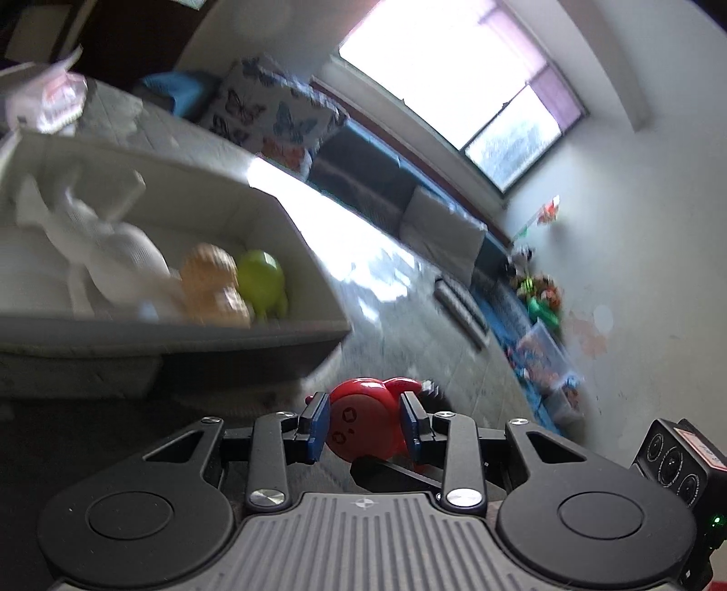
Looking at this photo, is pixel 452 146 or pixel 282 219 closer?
pixel 282 219

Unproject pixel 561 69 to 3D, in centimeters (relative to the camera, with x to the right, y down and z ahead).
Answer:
(172.9, -221.5, 202.8)

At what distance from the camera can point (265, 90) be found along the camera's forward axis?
1265 mm

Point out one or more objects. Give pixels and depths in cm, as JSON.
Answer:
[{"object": "peanut-shaped toy", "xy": [214, 282], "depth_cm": 20.5}, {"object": "white toy", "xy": [114, 259], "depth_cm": 16.6}, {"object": "red round toy", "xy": [366, 428], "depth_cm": 14.5}, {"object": "quilted table cover", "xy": [409, 328], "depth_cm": 48.4}, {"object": "green toy", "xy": [264, 282], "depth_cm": 26.5}, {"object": "grey box", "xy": [318, 291], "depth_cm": 27.8}]

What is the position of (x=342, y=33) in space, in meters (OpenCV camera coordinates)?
(-0.143, -1.599, 1.398)

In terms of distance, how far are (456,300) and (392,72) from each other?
7.770 feet

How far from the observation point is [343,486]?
23.0 centimetres

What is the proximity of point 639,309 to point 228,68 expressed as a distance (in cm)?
280.8

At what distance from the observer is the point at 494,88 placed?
225.4 cm

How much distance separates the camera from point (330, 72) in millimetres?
1953

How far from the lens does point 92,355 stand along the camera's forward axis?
0.353 ft

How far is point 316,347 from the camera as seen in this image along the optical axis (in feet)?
0.758

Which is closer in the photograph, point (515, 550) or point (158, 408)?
point (515, 550)

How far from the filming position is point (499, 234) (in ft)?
8.646

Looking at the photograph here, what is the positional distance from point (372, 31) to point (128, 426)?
2819 mm

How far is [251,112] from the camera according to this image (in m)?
1.285

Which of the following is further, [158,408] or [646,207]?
[646,207]

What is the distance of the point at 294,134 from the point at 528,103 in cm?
228.6
